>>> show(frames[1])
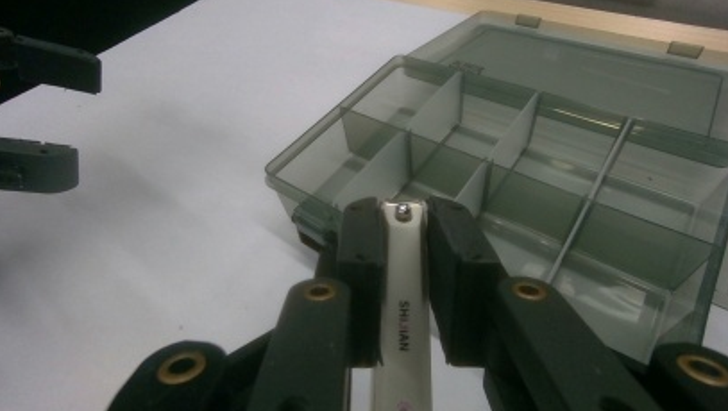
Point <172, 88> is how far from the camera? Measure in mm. 355
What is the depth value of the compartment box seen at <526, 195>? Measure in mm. 189
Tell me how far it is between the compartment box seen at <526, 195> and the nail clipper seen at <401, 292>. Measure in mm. 127
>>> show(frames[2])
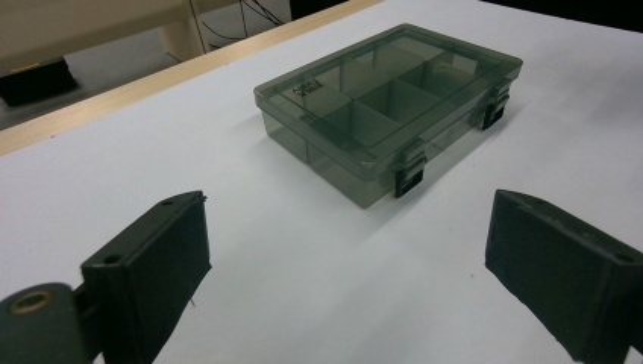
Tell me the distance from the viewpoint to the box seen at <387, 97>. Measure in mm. 285
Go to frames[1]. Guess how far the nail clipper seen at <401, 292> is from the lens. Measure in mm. 87
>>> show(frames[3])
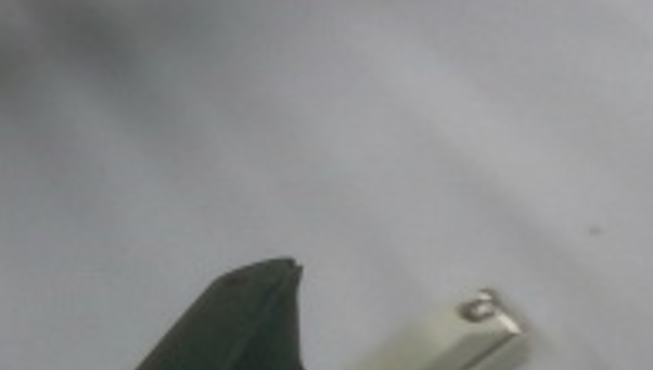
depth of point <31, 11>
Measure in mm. 219
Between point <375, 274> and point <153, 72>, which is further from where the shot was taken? point <153, 72>
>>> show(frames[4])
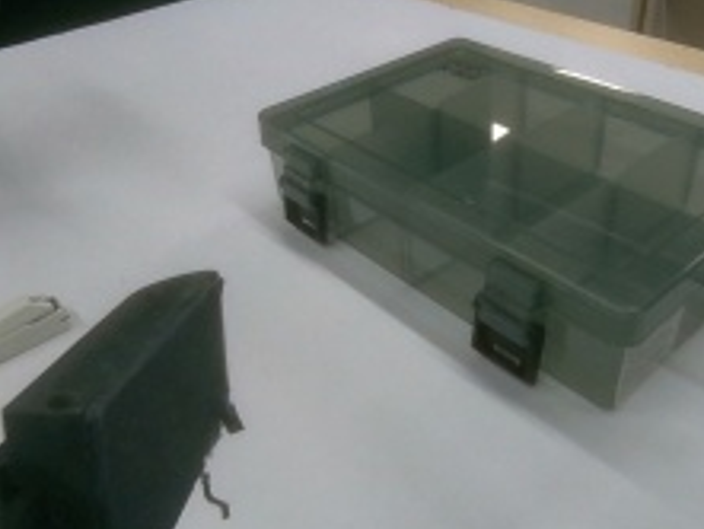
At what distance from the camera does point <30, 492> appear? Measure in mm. 66
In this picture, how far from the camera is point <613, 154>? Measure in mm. 324
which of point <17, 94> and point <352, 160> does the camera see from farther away point <17, 94>
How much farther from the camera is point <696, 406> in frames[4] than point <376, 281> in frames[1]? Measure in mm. 144
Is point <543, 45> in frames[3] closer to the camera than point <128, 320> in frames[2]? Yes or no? No
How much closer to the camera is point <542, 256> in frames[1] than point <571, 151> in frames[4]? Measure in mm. 118
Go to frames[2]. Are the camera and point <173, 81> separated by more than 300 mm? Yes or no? Yes
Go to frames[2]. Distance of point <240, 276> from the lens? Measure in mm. 207
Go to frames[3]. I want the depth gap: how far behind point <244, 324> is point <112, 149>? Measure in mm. 101
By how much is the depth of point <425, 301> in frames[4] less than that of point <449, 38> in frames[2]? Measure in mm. 57
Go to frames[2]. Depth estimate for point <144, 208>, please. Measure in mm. 251
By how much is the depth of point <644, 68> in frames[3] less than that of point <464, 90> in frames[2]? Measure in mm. 99
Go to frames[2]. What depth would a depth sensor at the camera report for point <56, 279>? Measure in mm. 211
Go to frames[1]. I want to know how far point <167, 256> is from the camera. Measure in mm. 233
